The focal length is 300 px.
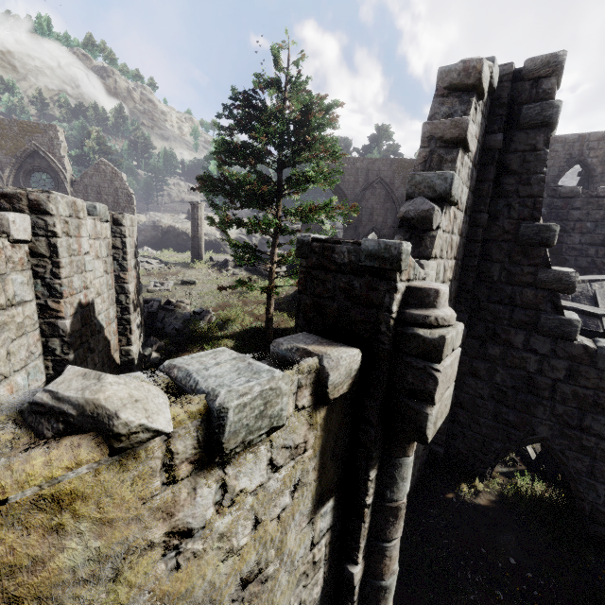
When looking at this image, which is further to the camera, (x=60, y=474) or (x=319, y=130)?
(x=319, y=130)

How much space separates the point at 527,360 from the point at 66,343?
30.4ft

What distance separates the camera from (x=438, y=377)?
3084 mm

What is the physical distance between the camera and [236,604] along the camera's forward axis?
2475mm

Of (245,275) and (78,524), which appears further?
(245,275)

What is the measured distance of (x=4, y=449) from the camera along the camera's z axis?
1307 mm

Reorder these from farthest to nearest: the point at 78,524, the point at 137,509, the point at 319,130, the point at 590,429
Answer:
the point at 319,130, the point at 590,429, the point at 137,509, the point at 78,524

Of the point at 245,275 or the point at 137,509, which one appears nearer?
the point at 137,509

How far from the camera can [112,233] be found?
8617 millimetres

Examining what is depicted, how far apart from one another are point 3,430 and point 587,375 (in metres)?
8.74

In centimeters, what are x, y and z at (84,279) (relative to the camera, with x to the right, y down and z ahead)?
(-415, -44, 576)

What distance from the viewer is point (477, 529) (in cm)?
665

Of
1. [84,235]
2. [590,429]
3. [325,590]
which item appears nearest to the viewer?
[325,590]

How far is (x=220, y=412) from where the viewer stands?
72.1 inches

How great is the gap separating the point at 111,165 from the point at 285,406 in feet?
86.3

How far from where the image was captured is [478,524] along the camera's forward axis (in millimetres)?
6773

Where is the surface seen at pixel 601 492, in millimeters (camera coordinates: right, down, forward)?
(6228, 3945, 6297)

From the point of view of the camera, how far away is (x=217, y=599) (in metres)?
2.27

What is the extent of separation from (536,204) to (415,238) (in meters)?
3.56

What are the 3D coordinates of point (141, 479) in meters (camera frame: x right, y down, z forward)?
(-0.85, 0.93, 1.60)

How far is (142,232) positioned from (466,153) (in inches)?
1493

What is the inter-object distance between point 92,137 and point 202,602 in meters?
49.6

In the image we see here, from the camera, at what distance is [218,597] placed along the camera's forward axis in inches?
89.9
